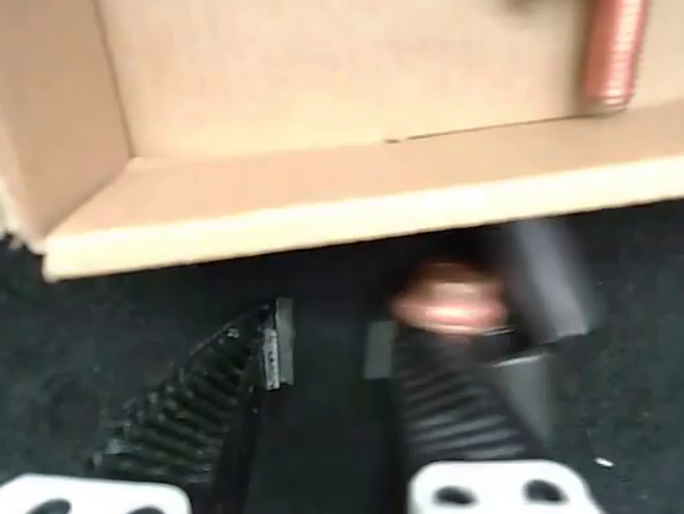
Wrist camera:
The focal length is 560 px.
Question: What is the distance between the point at <289, 467> and the point at <535, 297>, measured point to point?
A. 7 cm B. 13 cm
Answer: A.

Question: What is the distance between the point at <587, 502> and the point at <454, 373>, measured point to point? Round it.
Answer: 3 cm

Question: What is the distance between the point at <411, 242> and the point at <671, 60>, measured point to point?
A. 12 cm B. 6 cm C. 3 cm
Answer: B.

Question: So which is further, the point at <587, 502> or the point at <454, 373>?
A. the point at <454, 373> B. the point at <587, 502>
Answer: A.

Question: Tell me how far into the scene the point at <289, 467> sits, measured from the camera.
A. 13 cm B. 26 cm C. 3 cm D. 6 cm
Answer: A.

Question: What's the distance to the point at <183, 64> from the camera position?
A. 6 cm B. 10 cm C. 16 cm D. 25 cm
Answer: B.

Question: How far away does the point at <671, 60> sit from the point where this was shot?
A. 10 cm B. 22 cm
Answer: A.

